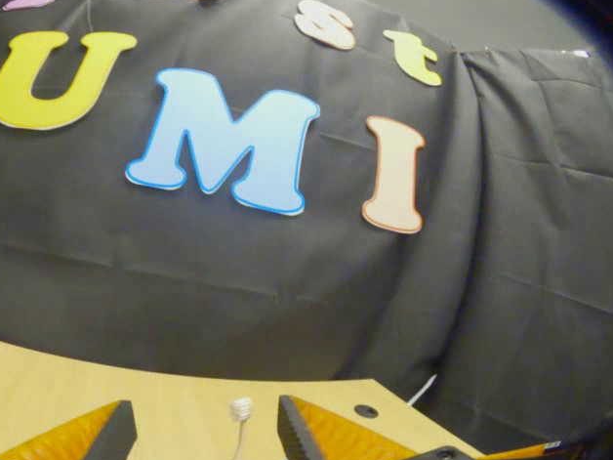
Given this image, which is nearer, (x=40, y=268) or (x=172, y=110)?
(x=40, y=268)

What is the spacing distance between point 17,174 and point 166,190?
377mm

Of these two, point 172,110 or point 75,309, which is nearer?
point 75,309

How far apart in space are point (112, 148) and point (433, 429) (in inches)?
42.18

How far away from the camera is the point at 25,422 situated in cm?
20.8

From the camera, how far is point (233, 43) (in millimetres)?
754

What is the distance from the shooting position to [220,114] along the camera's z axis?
726mm

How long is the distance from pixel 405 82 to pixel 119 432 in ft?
4.26

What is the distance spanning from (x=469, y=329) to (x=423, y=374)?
10.16 inches

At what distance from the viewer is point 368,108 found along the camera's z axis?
0.94m

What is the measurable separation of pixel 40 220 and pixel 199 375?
23.40 inches

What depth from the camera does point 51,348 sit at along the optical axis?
48.9 cm

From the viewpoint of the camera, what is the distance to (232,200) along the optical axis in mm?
735

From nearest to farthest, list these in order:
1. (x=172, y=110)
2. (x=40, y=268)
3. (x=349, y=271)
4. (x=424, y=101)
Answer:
(x=40, y=268), (x=172, y=110), (x=349, y=271), (x=424, y=101)

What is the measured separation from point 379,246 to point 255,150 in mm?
481

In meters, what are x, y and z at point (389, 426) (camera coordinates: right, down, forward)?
(0.222, 0.460, 0.542)

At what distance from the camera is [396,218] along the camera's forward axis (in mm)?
966

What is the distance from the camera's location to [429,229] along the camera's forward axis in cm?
102.2

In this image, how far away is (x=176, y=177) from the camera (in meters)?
0.68

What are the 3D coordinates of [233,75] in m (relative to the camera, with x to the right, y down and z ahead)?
(-0.163, -0.487, 0.752)

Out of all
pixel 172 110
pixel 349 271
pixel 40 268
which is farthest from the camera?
pixel 349 271

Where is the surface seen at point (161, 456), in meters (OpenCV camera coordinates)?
(-0.169, 0.351, 0.284)

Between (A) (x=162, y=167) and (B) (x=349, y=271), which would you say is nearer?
(A) (x=162, y=167)
